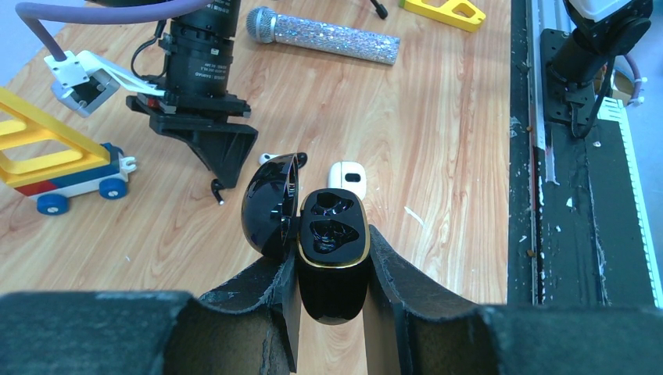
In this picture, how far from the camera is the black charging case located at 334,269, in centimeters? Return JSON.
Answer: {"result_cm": 9.5}
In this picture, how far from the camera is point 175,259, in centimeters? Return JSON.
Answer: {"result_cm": 36.7}
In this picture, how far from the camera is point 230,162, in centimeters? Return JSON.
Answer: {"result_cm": 36.3}
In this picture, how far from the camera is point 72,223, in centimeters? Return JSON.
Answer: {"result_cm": 38.2}
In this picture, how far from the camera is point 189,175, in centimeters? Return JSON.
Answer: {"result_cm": 41.7}
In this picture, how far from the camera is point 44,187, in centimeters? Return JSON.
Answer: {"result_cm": 36.3}
